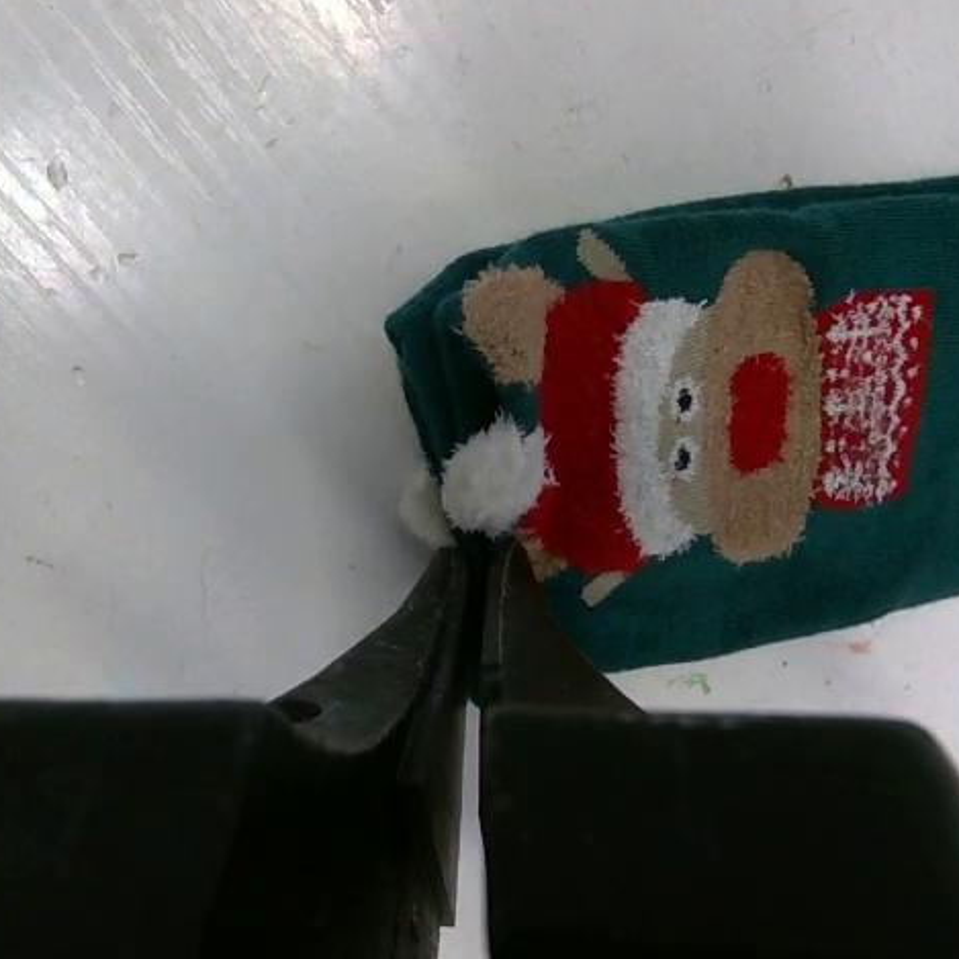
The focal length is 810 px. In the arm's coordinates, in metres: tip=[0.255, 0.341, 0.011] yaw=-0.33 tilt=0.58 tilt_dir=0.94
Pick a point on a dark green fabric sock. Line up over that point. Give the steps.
Dark green fabric sock: pixel (773, 416)
Going straight down, the gripper lands at: (479, 554)
Offset right in the picture ≈ 0.052 m
Offset up in the picture ≈ 0.027 m
Picture right, in the arm's axes = (cos(yaw), sin(yaw)) = (cos(-0.33), sin(-0.33)) = (0.946, -0.324)
Picture up, in the arm's axes = (-sin(yaw), cos(yaw)) = (0.324, 0.946)
Move = offset right * picture right + offset up * picture up = 0.052 * (0.946, -0.324) + 0.027 * (0.324, 0.946) = (0.058, 0.009) m
Goal = tip + move = (0.255, 0.341) + (0.058, 0.009) = (0.313, 0.350) m
Length of the move = sqrt(0.058^2 + 0.009^2) = 0.059 m
Already lined up (within 0.02 m)? 0.059 >= 0.02, so no
